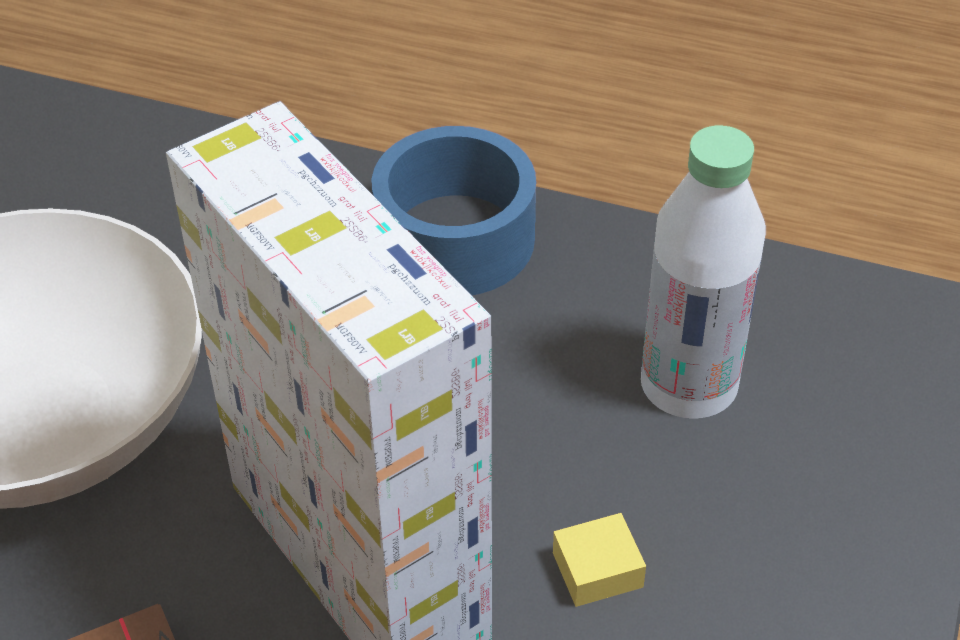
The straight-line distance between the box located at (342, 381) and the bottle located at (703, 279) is 0.25 m.
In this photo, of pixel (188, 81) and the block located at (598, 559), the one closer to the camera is the block located at (598, 559).
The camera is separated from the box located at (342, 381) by 0.61 m.
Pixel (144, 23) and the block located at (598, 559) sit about 1.53 m from each other.
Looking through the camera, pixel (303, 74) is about 2.07 m away.
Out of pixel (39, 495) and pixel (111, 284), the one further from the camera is pixel (111, 284).
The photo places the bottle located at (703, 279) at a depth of 0.79 m.
